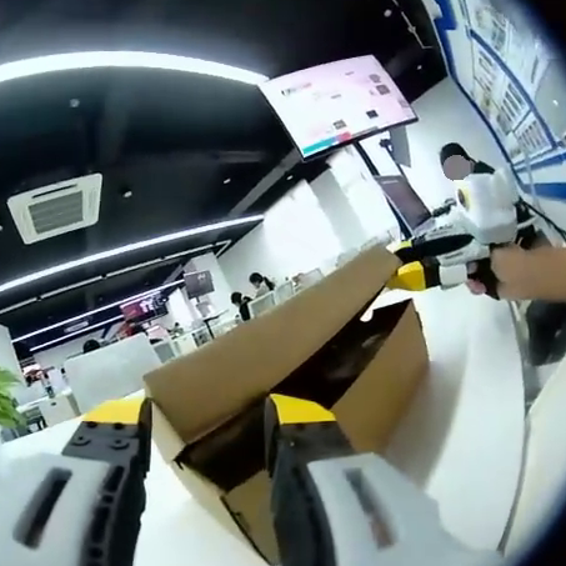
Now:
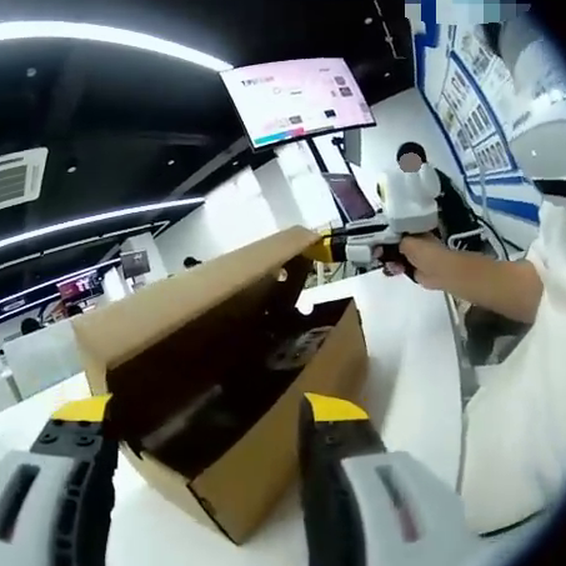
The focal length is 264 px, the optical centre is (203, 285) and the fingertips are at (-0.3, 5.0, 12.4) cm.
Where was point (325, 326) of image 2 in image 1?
[383, 332]
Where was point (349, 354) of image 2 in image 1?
[407, 359]
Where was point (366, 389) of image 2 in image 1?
[427, 396]
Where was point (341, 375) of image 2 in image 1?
[398, 382]
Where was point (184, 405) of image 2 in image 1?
[237, 418]
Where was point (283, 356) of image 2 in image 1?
[341, 366]
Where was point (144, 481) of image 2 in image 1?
[189, 495]
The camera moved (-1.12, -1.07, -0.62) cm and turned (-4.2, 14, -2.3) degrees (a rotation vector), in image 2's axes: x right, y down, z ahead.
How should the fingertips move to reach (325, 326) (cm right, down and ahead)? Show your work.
Same point in image 1: (383, 332)
Lens distortion: too large to triangulate
Estimated depth ≈ 32.6 cm
Right of the camera ≈ 16.5 cm
Down from the camera ≈ 5.6 cm
Offset = (right, down, depth) - fingertips = (16.5, 5.6, 32.6) - (-0.3, 5.0, 12.4) = (16.8, 0.6, 20.2) cm
Would the fingertips close on that exact spot? no
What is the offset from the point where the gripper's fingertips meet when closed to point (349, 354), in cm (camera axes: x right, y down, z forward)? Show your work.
Same point in image 1: (407, 359)
Lens distortion: too large to triangulate
Estimated depth ≈ 25.9 cm
Right of the camera ≈ 16.6 cm
Down from the camera ≈ 7.8 cm
Offset = (right, down, depth) - fingertips = (16.6, 7.8, 25.9) - (-0.3, 5.0, 12.4) = (16.9, 2.8, 13.5) cm
Would the fingertips close on that exact spot? no
